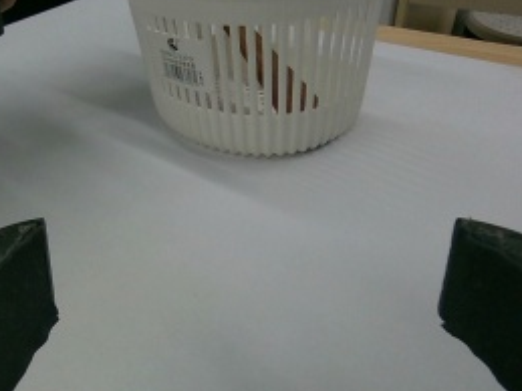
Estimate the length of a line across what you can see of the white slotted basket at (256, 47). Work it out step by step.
Physical span ≈ 13.5 cm
Edge pixels: (144, 61), (369, 61)
Apparent span = 369 − 144 = 225 px
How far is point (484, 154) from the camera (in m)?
0.255
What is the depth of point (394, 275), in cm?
19.5
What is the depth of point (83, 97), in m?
0.362
